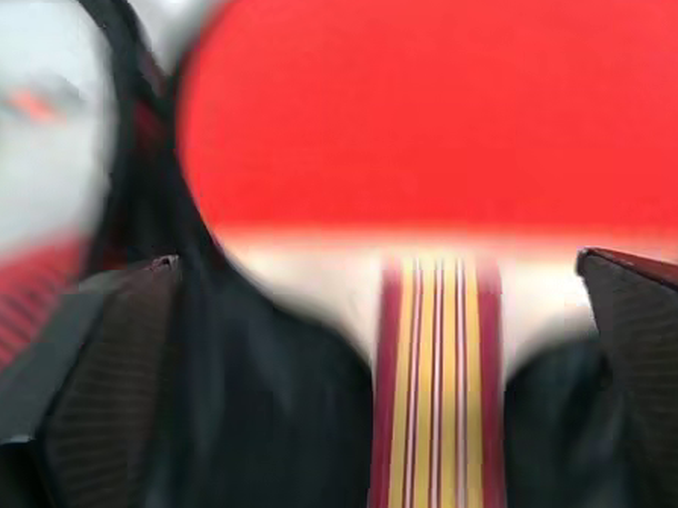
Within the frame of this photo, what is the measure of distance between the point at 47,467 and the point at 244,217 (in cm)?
11.6

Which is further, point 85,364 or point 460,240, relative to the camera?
point 460,240

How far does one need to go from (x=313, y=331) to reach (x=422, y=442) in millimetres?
38

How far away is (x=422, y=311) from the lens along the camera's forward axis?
0.498ft

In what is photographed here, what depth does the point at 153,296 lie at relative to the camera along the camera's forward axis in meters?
0.090

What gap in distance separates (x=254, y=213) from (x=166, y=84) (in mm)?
66

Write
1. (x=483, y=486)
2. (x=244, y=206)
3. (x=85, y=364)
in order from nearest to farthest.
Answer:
(x=85, y=364) → (x=483, y=486) → (x=244, y=206)

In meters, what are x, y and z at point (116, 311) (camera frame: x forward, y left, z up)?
(0.074, 0.028, -0.007)

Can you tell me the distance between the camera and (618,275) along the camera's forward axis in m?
0.095

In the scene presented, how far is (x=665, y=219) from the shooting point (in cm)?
15.7

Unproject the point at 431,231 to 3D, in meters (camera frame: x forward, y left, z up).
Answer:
(0.164, -0.025, 0.006)

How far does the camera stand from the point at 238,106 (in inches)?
7.41

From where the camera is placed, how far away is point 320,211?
0.170m

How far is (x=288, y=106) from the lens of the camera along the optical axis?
0.187 meters

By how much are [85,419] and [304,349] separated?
3.52 inches

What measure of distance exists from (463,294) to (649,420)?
0.069 m

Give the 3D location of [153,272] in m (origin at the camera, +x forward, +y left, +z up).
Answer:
(0.090, 0.028, -0.003)

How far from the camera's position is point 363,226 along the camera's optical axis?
166 millimetres

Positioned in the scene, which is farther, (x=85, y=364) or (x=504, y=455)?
(x=504, y=455)

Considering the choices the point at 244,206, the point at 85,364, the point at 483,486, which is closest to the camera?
the point at 85,364

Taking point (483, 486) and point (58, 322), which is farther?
point (483, 486)

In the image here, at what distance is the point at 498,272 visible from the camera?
0.511ft

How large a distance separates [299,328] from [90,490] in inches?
3.58
